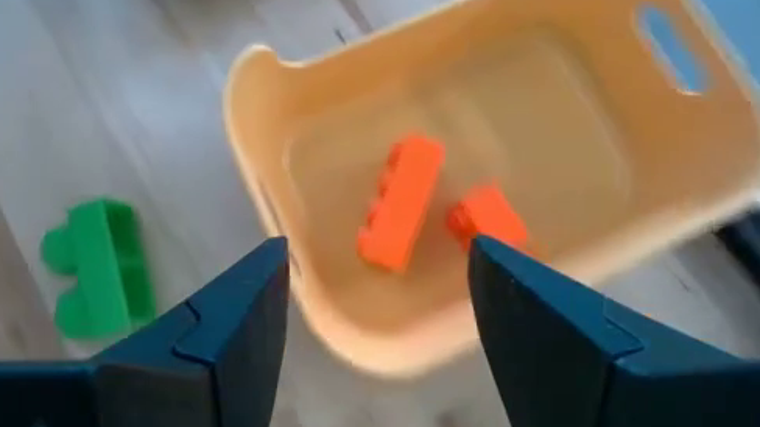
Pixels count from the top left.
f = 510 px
Q1. Estimate the actual length of the long red-orange block at x=387, y=234. Use cm. Roughly is fine.
A1. roughly 7cm

Q2. I want the one farther from the camera, the green block at x=89, y=248 or the orange bin at x=525, y=75.
A2. the orange bin

Q3. How far into the scene is the long red-orange block at x=387, y=234, counting from the camera, in cm? Roughly is fine.
A3. roughly 24cm

Q4. For a 1cm opening, is the long red-orange block at x=387, y=234 narrow enough?
A4. no

